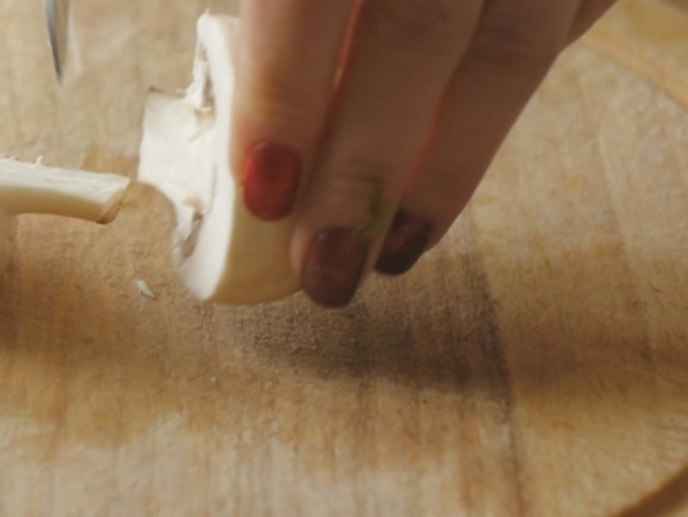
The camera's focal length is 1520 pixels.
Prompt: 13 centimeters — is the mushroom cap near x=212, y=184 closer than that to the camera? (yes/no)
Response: no

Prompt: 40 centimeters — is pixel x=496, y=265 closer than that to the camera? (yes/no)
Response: yes

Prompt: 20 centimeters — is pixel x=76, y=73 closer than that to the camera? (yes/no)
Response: no

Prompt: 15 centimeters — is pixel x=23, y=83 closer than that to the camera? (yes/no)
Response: no

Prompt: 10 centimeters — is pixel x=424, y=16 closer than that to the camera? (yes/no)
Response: no

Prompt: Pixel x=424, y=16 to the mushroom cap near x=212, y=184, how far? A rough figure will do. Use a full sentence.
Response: Pixel x=424, y=16 and the mushroom cap near x=212, y=184 are 0.05 meters apart.

